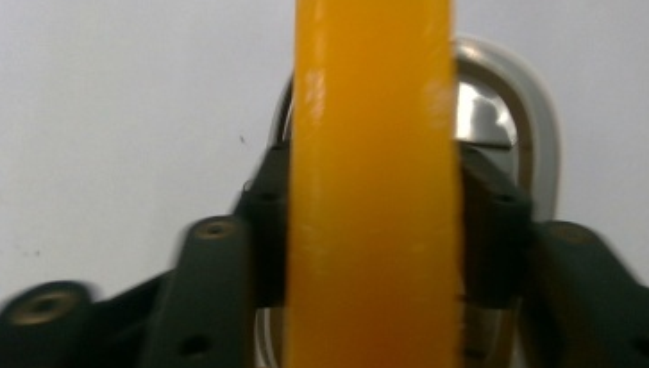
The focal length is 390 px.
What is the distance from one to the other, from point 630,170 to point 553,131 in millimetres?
36

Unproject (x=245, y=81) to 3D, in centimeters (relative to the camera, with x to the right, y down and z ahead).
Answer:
(-3.5, -4.6, 17.4)

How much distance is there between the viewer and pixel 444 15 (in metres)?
0.08

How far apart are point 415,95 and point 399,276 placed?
3.5 cm

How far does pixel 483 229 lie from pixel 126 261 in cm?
15.2

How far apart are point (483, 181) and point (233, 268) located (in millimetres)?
56

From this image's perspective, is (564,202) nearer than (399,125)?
No

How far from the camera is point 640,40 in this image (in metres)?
0.16

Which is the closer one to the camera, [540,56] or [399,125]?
[399,125]

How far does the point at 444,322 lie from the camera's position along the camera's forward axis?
0.07 metres

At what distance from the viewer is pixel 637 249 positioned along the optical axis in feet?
0.50

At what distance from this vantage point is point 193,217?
6.70 inches

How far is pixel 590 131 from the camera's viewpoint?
0.16 metres

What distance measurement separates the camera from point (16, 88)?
0.18 meters

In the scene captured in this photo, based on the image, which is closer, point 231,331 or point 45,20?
point 231,331

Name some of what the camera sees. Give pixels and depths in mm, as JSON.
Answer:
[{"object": "dish", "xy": [539, 136], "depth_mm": 158}, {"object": "orange block", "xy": [372, 181], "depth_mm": 73}]

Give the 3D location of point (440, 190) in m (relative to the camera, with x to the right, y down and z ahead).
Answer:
(0.022, 0.001, 0.074)

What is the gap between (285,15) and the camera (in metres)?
0.17
